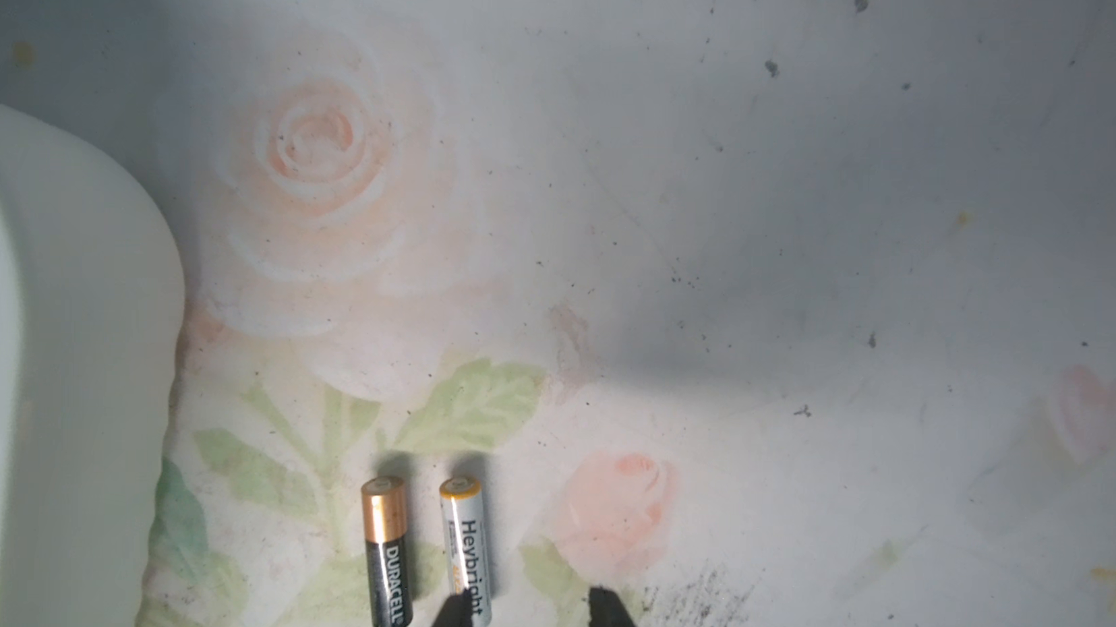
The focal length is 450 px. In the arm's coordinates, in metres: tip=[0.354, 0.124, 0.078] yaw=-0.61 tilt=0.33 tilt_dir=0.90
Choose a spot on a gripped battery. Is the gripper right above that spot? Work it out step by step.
Gripped battery: at (462, 490)
Where the gripper would land: (515, 474)
Gap right in the image ≈ -0.017 m
Gap up in the image ≈ -0.001 m
Image right, in the arm's axes = (cos(yaw), sin(yaw)) = (cos(-0.61), sin(-0.61)) = (0.820, -0.573)
Image up, in the arm's axes = (-sin(yaw), cos(yaw)) = (0.573, 0.820)
Move = gap right × image right + gap up × image up = -0.017 × (0.820, -0.573) + (-0.001) × (0.573, 0.820) = (-0.015, 0.009) m
Goal = tip + move = (0.354, 0.124) + (-0.015, 0.009) = (0.339, 0.133) m
Distance to move = √((-0.015)² + 0.009²) = 0.017 m
Lined up (within 0.02 m)? 0.017 < 0.02, so yes
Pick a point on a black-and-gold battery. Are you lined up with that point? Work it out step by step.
Black-and-gold battery: at (386, 490)
Where the gripper would land: (515, 474)
Gap right in the image ≈ -0.042 m
Gap up in the image ≈ -0.001 m
Image right, in the arm's axes = (cos(yaw), sin(yaw)) = (cos(-0.61), sin(-0.61)) = (0.820, -0.573)
Image up, in the arm's axes = (-sin(yaw), cos(yaw)) = (0.573, 0.820)
Move = gap right × image right + gap up × image up = -0.042 × (0.820, -0.573) + (-0.001) × (0.573, 0.820) = (-0.035, 0.023) m
Goal = tip + move = (0.354, 0.124) + (-0.035, 0.023) = (0.319, 0.147) m
Distance to move = √((-0.035)² + 0.023²) = 0.042 m
Lined up (within 0.02 m)? 0.042 ≥ 0.02, so no
